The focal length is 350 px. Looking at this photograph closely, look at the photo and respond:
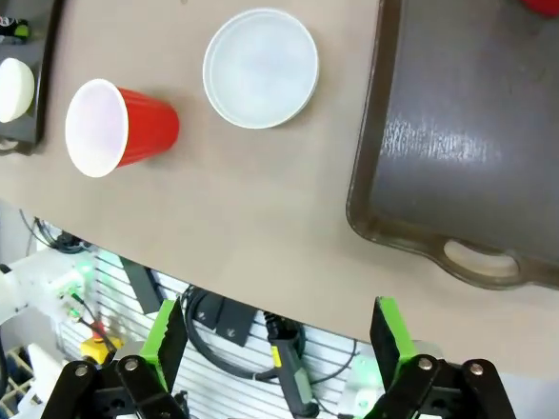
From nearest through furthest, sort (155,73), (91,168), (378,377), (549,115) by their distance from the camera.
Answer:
1. (549,115)
2. (91,168)
3. (155,73)
4. (378,377)

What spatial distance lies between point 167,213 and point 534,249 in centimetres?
42.2

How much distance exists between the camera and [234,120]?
0.313 meters

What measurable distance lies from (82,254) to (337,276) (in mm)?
606

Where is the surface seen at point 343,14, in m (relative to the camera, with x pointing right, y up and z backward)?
(0.063, 0.192, -0.301)

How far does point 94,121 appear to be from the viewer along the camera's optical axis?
309 millimetres

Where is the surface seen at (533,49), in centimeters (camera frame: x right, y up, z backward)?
(24.1, 15.1, -23.9)

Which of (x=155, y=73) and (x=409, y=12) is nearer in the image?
(x=409, y=12)

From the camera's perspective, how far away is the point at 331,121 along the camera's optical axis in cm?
32.8

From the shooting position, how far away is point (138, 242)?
44.5 cm

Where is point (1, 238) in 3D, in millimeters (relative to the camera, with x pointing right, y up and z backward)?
(-2252, -231, -2153)

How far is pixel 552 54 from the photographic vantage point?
0.232m

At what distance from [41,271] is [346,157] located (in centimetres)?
68.0

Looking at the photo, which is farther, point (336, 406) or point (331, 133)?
point (336, 406)

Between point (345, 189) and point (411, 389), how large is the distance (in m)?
0.269

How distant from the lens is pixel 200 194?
0.396 m

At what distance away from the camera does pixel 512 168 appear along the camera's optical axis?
0.895 feet

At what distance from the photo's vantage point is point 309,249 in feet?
1.194

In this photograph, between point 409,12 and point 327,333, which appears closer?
point 409,12

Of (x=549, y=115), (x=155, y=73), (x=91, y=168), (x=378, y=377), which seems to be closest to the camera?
(x=549, y=115)

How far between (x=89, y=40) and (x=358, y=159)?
42.1cm

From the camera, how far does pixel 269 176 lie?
362mm

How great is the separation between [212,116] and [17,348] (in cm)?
344.1
